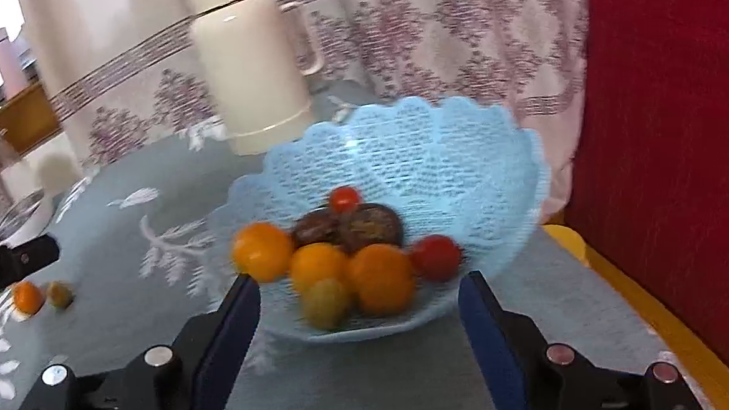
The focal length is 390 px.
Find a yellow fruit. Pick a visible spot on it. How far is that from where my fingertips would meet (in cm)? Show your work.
Where the fingertips would meet: at (362, 285), depth ≈ 12.9 cm
Yellow fruit: at (260, 248), depth ≈ 21.8 cm
Ahead = object depth - fingertip depth = 21.8 - 12.9 = 8.9 cm
Right of the fingertips ≈ -5.9 cm
Down from the fingertips ≈ 0.4 cm
Straight-line distance = √(ahead² + right² + down²) = √(8.9² + (-5.9)² + 0.4²) = 10.7 cm
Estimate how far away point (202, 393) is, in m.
0.07
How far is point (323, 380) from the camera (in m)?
0.18
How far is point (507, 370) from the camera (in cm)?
7.4
